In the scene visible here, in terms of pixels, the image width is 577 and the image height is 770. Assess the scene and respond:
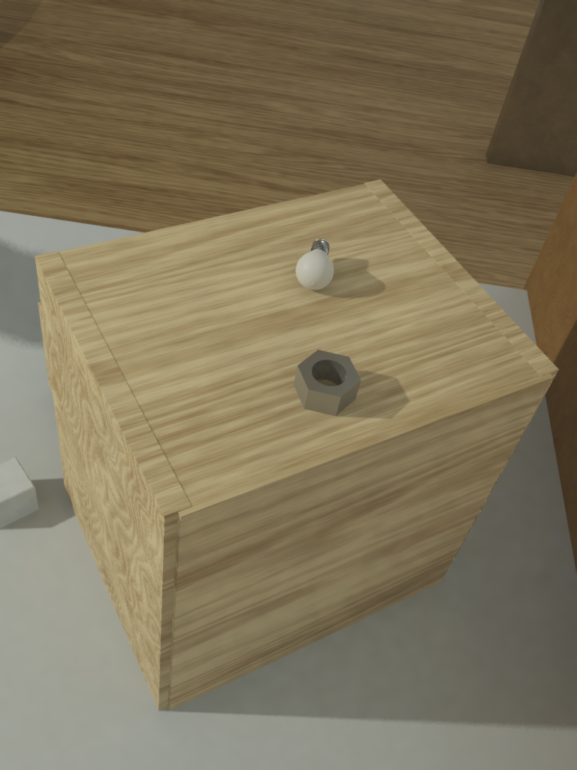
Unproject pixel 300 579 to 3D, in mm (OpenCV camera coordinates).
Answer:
(8, 129, 551)

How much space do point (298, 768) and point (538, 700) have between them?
20.1 centimetres

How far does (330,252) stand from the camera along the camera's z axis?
0.566 metres

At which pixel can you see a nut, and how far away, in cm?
(328,371), 48.2 cm

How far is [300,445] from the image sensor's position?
1.486ft

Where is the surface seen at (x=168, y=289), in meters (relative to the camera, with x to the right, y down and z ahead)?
(-0.076, -0.060, 0.521)

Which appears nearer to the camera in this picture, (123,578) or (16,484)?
(123,578)

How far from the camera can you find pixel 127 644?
641mm

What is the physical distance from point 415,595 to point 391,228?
312mm

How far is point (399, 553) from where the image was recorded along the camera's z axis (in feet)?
1.995

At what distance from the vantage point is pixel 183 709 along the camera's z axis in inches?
24.17

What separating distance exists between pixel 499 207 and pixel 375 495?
209.5cm

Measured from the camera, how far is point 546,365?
20.43 inches

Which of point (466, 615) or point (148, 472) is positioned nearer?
point (148, 472)

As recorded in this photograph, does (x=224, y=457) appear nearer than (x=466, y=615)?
Yes

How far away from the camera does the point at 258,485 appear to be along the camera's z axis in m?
0.432

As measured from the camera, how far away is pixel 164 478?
42.7 centimetres

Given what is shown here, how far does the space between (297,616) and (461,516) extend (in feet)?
0.467
